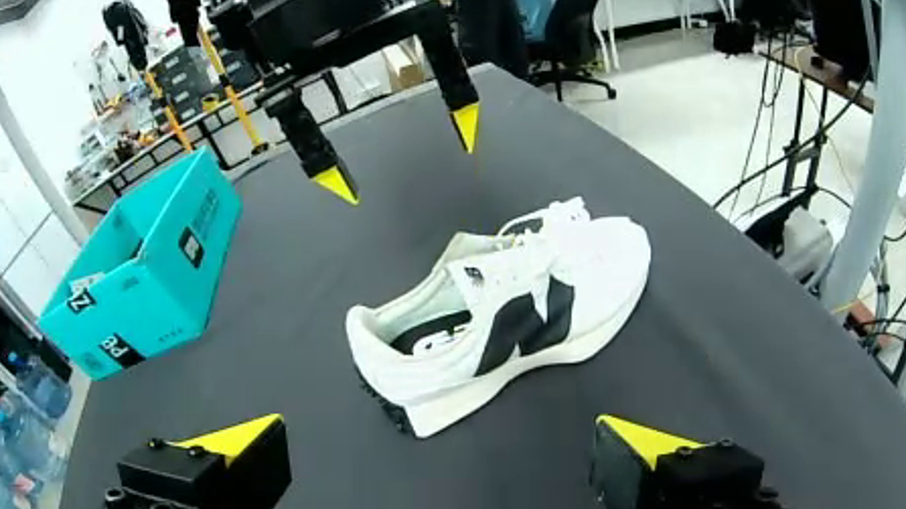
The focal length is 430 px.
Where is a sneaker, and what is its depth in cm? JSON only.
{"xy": [507, 307], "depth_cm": 32.0}
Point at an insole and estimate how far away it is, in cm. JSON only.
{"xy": [442, 327], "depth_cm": 37.2}
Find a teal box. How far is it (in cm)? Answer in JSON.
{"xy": [159, 246], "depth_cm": 50.7}
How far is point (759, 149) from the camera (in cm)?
166.0
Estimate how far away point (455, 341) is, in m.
0.316
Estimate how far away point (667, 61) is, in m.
2.708
